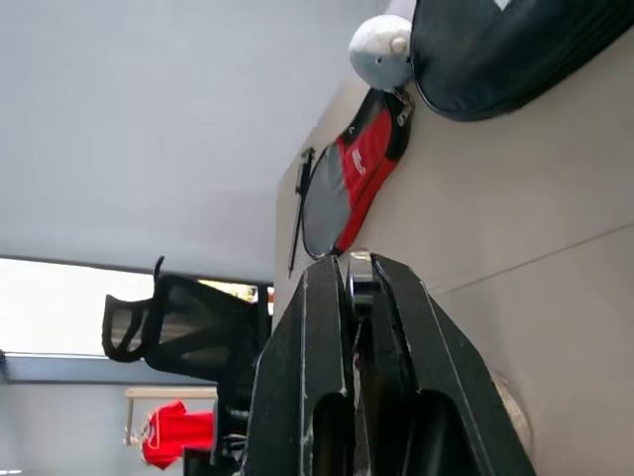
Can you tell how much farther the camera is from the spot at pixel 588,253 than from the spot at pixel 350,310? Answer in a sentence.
Behind the spot at pixel 350,310, at a greater camera distance, sits the spot at pixel 588,253, by 147 millimetres.
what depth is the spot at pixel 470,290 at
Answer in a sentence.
From the viewpoint of this photo, the spot at pixel 470,290 is 304 millimetres away.
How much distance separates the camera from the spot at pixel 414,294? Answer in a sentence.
Relative to the camera, the spot at pixel 414,294 sits at a depth of 76 millimetres.
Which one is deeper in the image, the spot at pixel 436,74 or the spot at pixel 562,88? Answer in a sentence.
From the camera's viewpoint, the farther of the spot at pixel 562,88 and the spot at pixel 436,74 is the spot at pixel 436,74.
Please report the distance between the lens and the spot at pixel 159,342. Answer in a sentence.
The spot at pixel 159,342 has a depth from the camera of 1236 millimetres.
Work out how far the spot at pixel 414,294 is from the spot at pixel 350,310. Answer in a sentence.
The segment joining the spot at pixel 414,294 and the spot at pixel 350,310 has a length of 13 millimetres.
